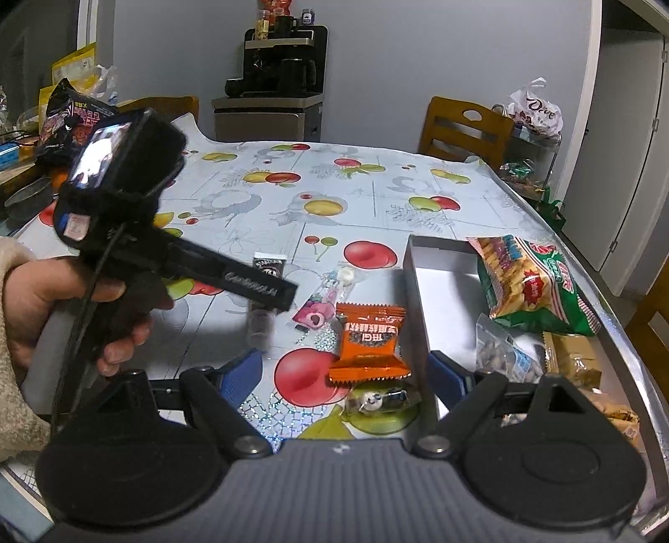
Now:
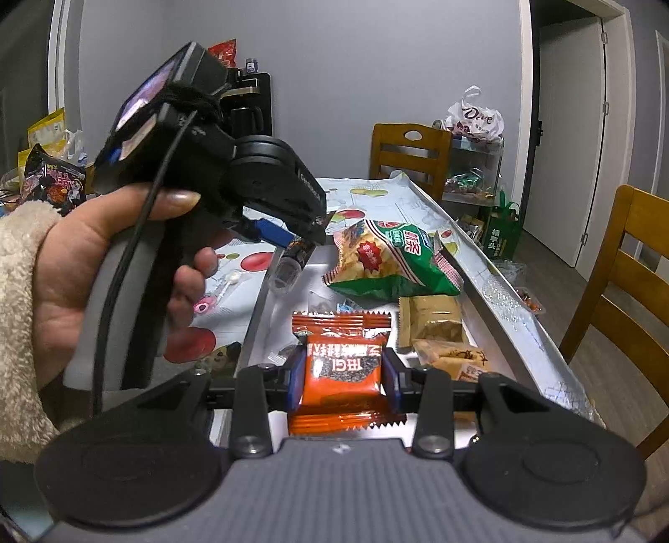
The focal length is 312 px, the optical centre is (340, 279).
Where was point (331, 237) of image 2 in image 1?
[465, 244]
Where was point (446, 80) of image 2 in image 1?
[510, 66]
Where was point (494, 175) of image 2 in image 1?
[545, 170]
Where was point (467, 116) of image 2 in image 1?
[531, 107]
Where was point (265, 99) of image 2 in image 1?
[320, 53]
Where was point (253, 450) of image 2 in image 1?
on the gripper
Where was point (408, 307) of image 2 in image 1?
[553, 345]
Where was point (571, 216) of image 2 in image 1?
[604, 221]
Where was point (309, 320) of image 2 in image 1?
moved
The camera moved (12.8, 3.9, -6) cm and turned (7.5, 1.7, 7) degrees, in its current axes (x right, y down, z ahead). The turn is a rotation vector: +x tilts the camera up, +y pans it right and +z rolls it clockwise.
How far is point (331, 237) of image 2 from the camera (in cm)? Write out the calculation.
Match in image 1: (465, 244)
Lens distortion: too large to triangulate
Estimated depth ≈ 37.7 cm
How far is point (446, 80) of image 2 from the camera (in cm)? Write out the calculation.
Match in image 1: (510, 66)
Lens distortion: too large to triangulate
Estimated depth ≈ 128.0 cm
